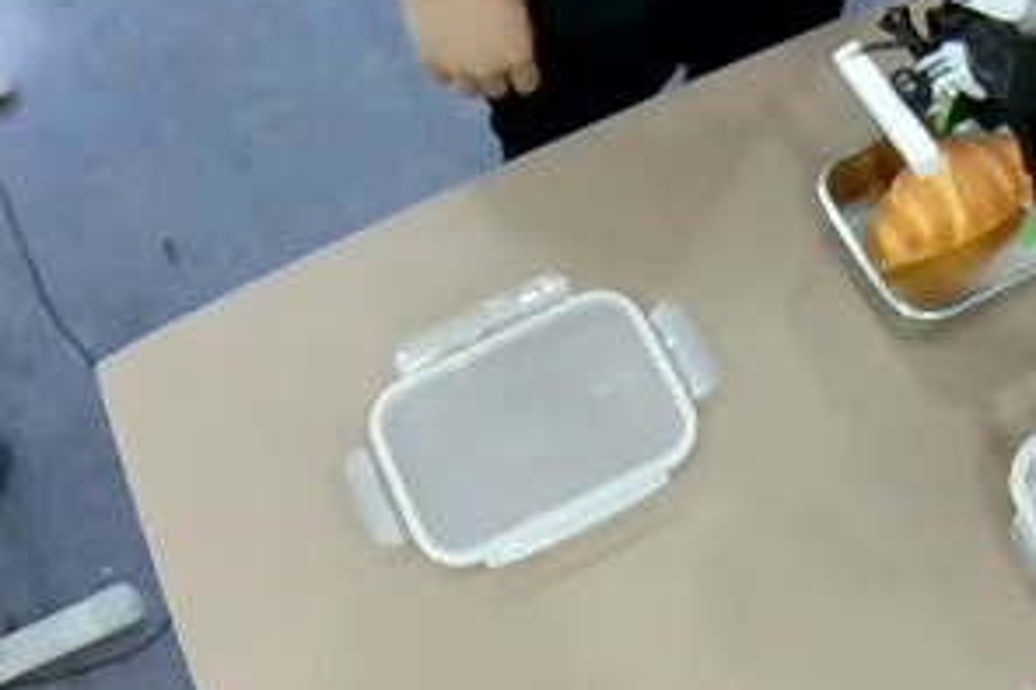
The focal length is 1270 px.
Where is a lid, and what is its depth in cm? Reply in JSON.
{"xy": [540, 415], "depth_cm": 78.2}
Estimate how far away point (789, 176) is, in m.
0.838
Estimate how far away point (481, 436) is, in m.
0.779
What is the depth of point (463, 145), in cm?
190.7
